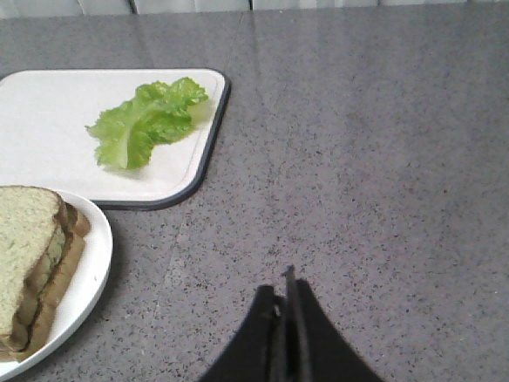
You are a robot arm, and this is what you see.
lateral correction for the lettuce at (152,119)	left
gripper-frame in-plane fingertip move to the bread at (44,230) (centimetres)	18.5 to the left, then 7.0 down
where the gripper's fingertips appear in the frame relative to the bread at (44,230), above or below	below
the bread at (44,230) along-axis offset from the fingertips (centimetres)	20.7
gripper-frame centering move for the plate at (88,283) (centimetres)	15.4 to the left, then 11.2 down
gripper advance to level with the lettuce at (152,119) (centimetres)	36.5
